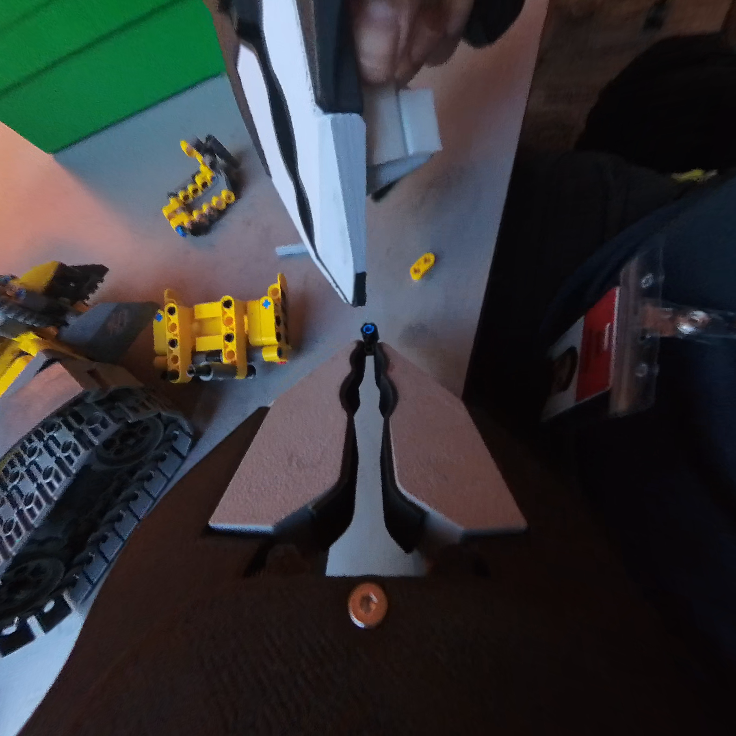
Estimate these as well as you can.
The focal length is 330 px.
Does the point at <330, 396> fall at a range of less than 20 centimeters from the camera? Yes.
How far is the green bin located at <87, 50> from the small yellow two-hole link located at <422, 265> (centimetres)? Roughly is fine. Measured point to point, the green bin located at <87, 50> and the small yellow two-hole link located at <422, 265> are 33 centimeters apart.
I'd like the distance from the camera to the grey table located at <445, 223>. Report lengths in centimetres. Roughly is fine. The range from the camera to the grey table located at <445, 223> is 18 centimeters.
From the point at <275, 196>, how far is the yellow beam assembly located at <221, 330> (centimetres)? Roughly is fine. distance from the point at <275, 196> to the yellow beam assembly located at <221, 330> is roughly 11 centimeters
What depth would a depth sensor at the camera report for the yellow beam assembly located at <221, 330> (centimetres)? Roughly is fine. The camera sees the yellow beam assembly located at <221, 330> at a depth of 17 centimeters.
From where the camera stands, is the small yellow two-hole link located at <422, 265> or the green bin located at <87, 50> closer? Out of the small yellow two-hole link located at <422, 265> and the green bin located at <87, 50>, closest to the camera is the small yellow two-hole link.
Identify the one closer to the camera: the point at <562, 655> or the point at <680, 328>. Checking the point at <562, 655> against the point at <680, 328>, the one with less depth is the point at <562, 655>.
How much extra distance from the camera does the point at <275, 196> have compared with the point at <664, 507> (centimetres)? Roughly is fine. The difference in camera distance, the point at <275, 196> minus the point at <664, 507>, is 9 centimeters.
